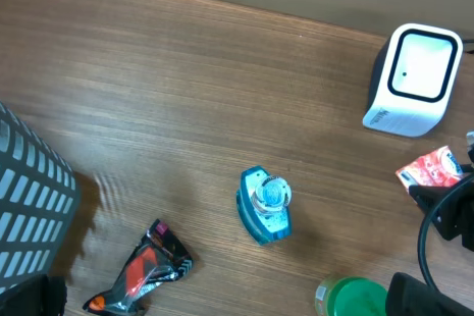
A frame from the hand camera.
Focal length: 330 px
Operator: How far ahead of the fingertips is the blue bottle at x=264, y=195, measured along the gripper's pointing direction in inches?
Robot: 6.7
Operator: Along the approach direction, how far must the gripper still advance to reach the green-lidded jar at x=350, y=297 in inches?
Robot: 7.2
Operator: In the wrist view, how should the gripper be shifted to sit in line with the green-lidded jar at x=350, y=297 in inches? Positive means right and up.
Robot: +5.3, -7.6
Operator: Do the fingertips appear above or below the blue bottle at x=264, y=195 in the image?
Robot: below
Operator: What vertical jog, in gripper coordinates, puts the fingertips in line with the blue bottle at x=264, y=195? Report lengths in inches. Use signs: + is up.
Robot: -2.6
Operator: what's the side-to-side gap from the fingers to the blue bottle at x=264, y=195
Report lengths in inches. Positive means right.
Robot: +1.4
